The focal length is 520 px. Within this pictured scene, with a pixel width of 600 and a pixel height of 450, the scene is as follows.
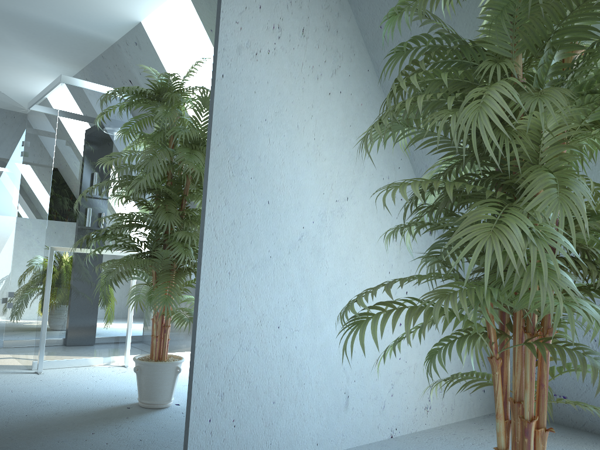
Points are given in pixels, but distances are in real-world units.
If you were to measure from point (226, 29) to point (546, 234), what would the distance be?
1506 mm

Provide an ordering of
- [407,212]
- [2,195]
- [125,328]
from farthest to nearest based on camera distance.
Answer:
[407,212] > [125,328] > [2,195]

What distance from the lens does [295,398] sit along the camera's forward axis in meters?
2.21

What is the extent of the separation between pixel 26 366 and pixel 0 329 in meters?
0.14

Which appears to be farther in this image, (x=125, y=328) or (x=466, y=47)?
(x=125, y=328)

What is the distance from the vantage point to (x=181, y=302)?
74.8 inches

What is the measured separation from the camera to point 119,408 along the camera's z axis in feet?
5.72

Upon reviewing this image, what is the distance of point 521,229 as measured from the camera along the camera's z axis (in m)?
1.04

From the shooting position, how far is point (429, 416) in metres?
2.80

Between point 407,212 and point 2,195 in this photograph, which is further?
point 407,212

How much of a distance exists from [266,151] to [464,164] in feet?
3.22

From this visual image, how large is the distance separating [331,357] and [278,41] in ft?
4.60

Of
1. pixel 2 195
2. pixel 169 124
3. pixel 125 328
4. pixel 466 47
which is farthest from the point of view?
pixel 169 124

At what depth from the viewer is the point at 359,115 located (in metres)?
2.51

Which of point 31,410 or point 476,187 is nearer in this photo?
point 476,187

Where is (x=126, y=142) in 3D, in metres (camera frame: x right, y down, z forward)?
(-0.60, -0.28, 1.78)

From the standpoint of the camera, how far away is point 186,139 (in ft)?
6.33

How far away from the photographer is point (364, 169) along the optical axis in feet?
8.26

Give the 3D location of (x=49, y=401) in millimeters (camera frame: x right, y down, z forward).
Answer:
(-775, 546, 1607)

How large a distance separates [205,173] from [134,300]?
0.54 metres

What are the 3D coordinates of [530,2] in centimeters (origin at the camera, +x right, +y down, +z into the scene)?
(53, -52, 120)

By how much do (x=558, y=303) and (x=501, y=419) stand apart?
1.42ft

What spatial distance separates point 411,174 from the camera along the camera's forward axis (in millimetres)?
2749
